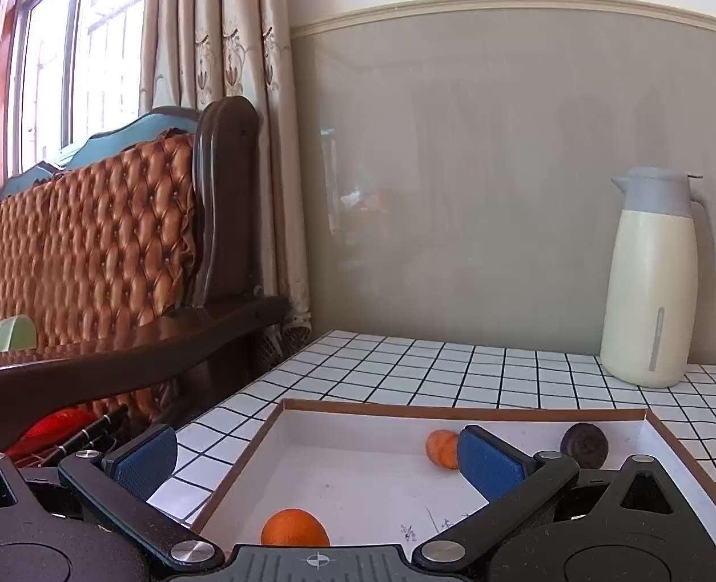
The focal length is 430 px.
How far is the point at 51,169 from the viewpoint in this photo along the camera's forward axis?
851mm

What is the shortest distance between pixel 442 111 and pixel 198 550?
675mm

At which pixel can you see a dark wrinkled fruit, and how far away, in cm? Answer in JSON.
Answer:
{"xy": [584, 445], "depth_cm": 29.2}

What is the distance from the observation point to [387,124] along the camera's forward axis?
660 mm

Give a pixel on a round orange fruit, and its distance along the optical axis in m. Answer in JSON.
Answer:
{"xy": [294, 528], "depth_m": 0.204}

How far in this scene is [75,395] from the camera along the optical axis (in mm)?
322

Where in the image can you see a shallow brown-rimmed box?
(439, 406)

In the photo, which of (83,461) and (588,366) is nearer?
(83,461)

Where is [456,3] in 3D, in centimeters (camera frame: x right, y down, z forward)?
(17.2, -47.5, 57.5)

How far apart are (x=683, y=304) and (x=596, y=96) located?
32.8cm

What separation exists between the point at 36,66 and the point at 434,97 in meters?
1.825

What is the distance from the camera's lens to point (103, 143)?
741 mm

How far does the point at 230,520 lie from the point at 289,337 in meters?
0.512

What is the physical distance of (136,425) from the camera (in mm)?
573

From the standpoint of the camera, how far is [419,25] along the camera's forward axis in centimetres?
60.7

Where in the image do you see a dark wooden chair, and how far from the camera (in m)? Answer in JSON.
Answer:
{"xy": [91, 285], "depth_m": 0.653}

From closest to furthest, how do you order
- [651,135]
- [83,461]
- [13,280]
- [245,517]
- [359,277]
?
1. [83,461]
2. [245,517]
3. [651,135]
4. [359,277]
5. [13,280]

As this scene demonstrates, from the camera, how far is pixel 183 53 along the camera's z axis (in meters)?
0.669

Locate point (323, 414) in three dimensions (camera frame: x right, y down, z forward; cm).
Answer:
(-2.8, 10.2, 34.3)

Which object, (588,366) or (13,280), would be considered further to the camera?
(13,280)

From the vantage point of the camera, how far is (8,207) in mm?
857
